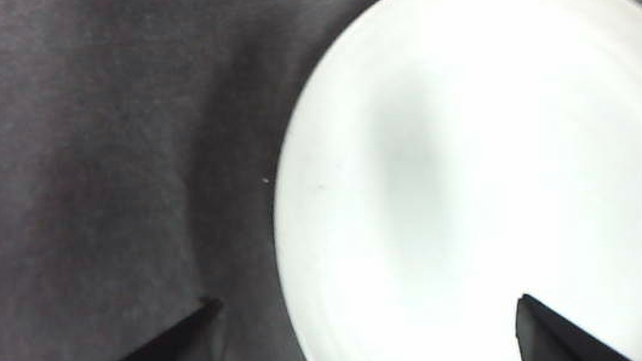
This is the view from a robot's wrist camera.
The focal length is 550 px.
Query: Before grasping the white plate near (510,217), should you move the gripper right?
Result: Yes
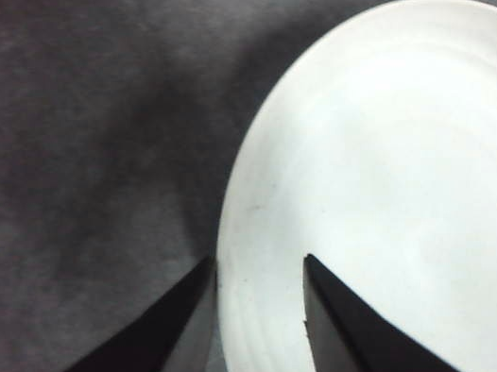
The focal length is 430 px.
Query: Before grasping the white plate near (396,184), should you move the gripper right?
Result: Yes
